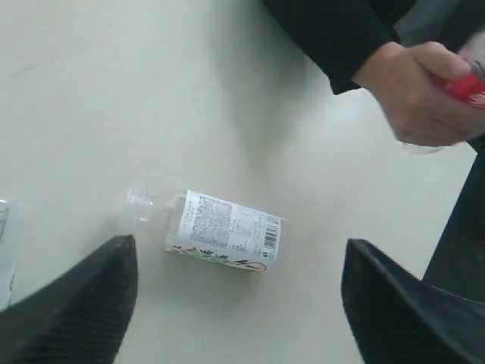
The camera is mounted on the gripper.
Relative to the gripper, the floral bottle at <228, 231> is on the left.
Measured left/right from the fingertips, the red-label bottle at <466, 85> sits 0.171m right.
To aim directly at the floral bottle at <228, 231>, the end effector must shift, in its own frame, down.
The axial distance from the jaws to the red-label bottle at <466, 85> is 0.191m.
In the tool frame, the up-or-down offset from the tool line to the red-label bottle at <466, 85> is 0.028m up.
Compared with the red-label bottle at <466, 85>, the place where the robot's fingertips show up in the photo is lower.
